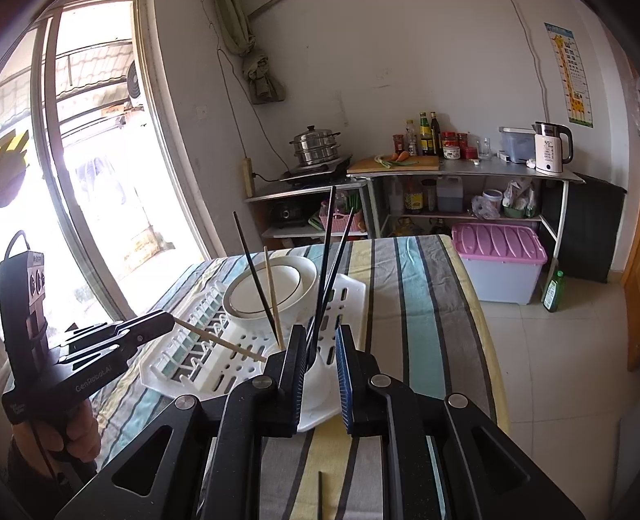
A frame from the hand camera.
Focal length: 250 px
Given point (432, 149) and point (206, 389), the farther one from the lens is point (432, 149).
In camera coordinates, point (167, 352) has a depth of 36.6cm.
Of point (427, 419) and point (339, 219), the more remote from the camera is point (339, 219).
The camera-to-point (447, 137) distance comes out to 116.7cm.
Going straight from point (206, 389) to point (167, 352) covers 12.7cm.
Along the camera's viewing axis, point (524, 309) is 101.5cm out.
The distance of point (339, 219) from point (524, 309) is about 115.0cm.
